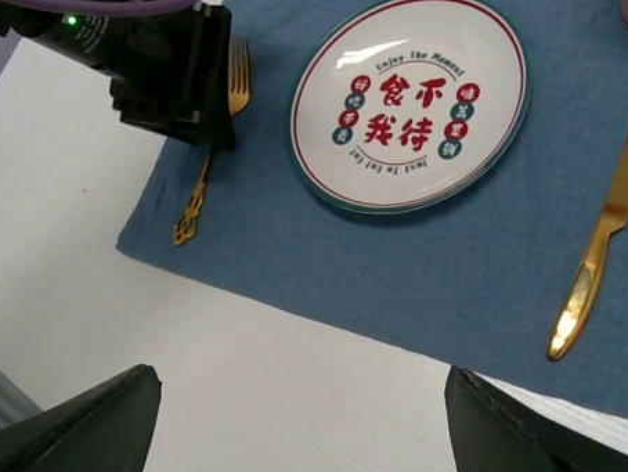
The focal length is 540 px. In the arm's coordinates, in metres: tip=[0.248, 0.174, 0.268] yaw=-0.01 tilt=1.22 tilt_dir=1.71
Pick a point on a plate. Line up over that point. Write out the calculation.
Plate: at (405, 193)
Going straight down, the gripper lands at: (452, 445)
Error right in the image ≈ -0.023 m
Error up in the image ≈ 0.193 m
Image right, in the arm's axes = (cos(yaw), sin(yaw)) = (cos(-0.01), sin(-0.01)) = (1.000, -0.010)
Image up, in the arm's axes = (-sin(yaw), cos(yaw)) = (0.010, 1.000)
Move = error right × image right + error up × image up = -0.023 × (1.000, -0.010) + 0.193 × (0.010, 1.000) = (-0.021, 0.193) m
Target = tip + move = (0.248, 0.174) + (-0.021, 0.193) = (0.227, 0.367) m
Distance to move = √((-0.021)² + 0.193²) = 0.194 m
Lined up before moving (within 0.02 m)? 0.194 ≥ 0.02, so no
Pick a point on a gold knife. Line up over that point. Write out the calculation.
Gold knife: at (607, 227)
Going straight down, the gripper lands at: (452, 445)
Error right in the image ≈ 0.115 m
Error up in the image ≈ 0.142 m
Image right, in the arm's axes = (cos(yaw), sin(yaw)) = (cos(-0.01), sin(-0.01)) = (1.000, -0.010)
Image up, in the arm's axes = (-sin(yaw), cos(yaw)) = (0.010, 1.000)
Move = error right × image right + error up × image up = 0.115 × (1.000, -0.010) + 0.142 × (0.010, 1.000) = (0.116, 0.141) m
Target = tip + move = (0.248, 0.174) + (0.116, 0.141) = (0.364, 0.315) m
Distance to move = √(0.116² + 0.141²) = 0.183 m
Lined up before moving (within 0.02 m)? 0.183 ≥ 0.02, so no
